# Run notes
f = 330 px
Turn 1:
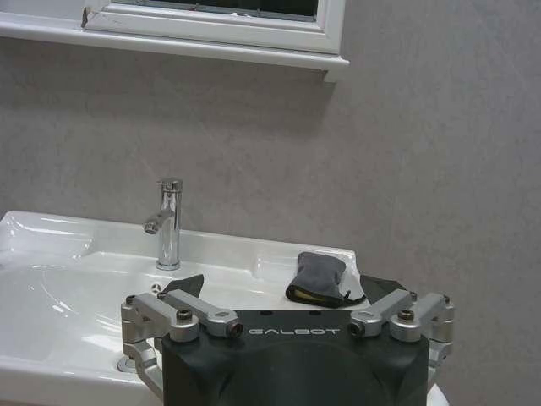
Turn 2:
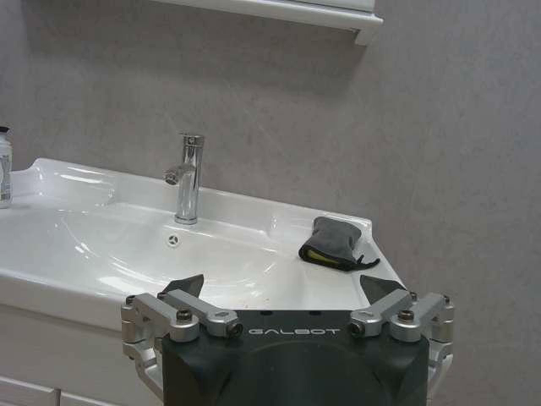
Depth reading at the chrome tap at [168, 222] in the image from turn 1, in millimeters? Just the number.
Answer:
672
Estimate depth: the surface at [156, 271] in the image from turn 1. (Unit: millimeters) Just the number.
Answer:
685
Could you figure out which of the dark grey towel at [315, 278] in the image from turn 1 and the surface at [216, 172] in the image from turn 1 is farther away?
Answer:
surface at [216, 172] in the image from turn 1
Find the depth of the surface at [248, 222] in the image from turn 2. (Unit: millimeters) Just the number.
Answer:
747
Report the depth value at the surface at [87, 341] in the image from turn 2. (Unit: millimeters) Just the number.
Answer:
339
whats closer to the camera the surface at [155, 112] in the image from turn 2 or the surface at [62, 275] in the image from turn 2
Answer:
surface at [62, 275] in the image from turn 2
